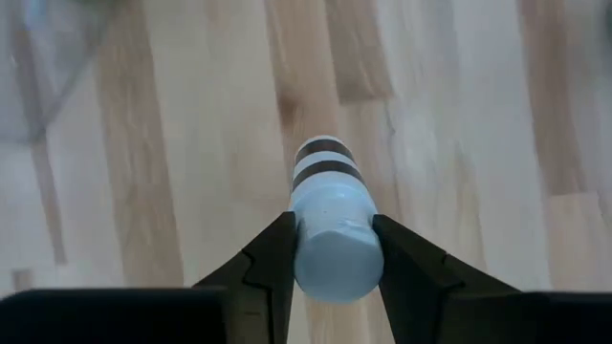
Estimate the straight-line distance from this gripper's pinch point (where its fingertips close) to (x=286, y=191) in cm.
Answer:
12.1

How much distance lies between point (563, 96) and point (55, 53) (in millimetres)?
372

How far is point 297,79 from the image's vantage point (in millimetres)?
225

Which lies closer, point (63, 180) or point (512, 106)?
point (512, 106)

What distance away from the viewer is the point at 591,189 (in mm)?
214

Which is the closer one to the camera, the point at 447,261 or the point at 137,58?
the point at 447,261

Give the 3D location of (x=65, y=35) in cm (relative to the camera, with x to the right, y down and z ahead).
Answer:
(-18.4, -10.5, 23.4)

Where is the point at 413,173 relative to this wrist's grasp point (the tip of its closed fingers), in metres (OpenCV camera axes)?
(0.065, -0.018, 0.112)

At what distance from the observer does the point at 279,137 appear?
227 millimetres

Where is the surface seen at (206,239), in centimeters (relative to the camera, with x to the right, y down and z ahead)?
(-7.6, 4.9, 23.2)

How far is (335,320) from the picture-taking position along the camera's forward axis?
228 millimetres

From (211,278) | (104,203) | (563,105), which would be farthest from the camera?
(104,203)

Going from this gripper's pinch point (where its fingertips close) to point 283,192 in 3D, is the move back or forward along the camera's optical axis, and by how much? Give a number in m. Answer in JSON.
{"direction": "forward", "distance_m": 0.119}

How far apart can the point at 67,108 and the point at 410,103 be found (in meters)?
0.258

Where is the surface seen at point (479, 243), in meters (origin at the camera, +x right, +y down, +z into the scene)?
(0.123, 0.050, 0.220)

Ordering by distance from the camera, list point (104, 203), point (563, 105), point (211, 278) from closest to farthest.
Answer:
point (211, 278) → point (563, 105) → point (104, 203)

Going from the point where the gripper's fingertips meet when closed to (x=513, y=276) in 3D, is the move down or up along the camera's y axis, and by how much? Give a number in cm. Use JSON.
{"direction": "down", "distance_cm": 5.5}

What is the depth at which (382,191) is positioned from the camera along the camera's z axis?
223mm

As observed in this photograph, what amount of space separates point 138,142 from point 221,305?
0.232 meters

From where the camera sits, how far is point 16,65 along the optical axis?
23.7 centimetres

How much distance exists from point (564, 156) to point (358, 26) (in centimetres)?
17.1

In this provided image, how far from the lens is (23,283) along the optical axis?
243 mm

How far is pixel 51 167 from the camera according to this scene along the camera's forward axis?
238 millimetres

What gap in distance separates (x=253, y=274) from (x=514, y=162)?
0.221 meters

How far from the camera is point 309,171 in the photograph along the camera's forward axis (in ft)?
0.406

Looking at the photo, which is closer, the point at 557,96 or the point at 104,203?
the point at 557,96

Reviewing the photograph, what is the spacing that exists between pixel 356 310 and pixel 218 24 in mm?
233
